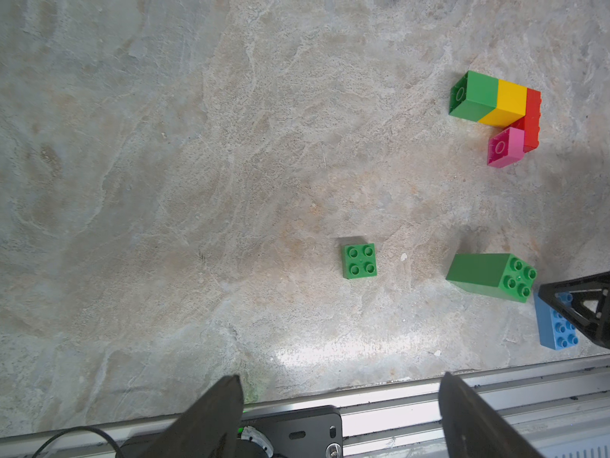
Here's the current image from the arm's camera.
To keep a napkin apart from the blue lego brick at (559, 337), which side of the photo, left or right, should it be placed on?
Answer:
left
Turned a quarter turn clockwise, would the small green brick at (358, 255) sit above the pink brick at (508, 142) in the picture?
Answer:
yes
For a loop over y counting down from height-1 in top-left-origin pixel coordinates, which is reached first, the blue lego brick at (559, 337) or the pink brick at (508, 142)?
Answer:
the blue lego brick
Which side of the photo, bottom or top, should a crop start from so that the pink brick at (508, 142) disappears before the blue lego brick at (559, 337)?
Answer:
top
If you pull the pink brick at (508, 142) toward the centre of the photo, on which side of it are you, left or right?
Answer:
left
